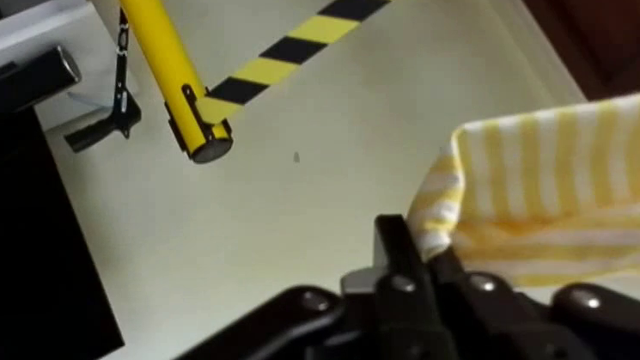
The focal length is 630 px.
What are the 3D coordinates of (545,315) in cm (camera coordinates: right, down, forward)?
(4.3, 2.6, 12.3)

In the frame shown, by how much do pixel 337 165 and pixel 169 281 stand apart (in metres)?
0.506

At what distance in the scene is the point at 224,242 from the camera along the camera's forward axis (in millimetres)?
1527

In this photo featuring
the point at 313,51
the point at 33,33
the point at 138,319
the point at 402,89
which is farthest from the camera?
the point at 402,89

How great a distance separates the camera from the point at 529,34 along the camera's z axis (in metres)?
1.769

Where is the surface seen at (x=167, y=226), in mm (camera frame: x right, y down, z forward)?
(-373, 113, 1523)

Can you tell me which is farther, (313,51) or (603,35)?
(603,35)

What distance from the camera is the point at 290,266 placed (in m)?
1.526

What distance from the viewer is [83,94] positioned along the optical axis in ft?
4.626

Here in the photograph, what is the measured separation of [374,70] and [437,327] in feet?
5.425

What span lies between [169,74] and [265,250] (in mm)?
663

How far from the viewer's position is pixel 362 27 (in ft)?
5.788

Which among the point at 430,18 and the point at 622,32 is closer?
the point at 622,32

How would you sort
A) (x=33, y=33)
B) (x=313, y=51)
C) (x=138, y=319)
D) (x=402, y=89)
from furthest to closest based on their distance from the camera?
(x=402, y=89) > (x=138, y=319) > (x=33, y=33) > (x=313, y=51)

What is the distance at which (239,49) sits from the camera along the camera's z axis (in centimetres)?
171.2

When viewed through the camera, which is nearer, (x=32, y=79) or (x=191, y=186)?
(x=32, y=79)

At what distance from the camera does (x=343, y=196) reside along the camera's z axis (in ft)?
5.231

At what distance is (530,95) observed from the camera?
1.773 metres

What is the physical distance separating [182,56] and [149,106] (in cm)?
66.8

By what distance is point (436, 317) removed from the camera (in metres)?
0.115

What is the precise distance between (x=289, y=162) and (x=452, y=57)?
556 millimetres

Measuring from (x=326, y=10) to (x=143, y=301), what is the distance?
2.876 feet

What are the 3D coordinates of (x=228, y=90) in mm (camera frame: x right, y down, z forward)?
(-138, -133, 934)
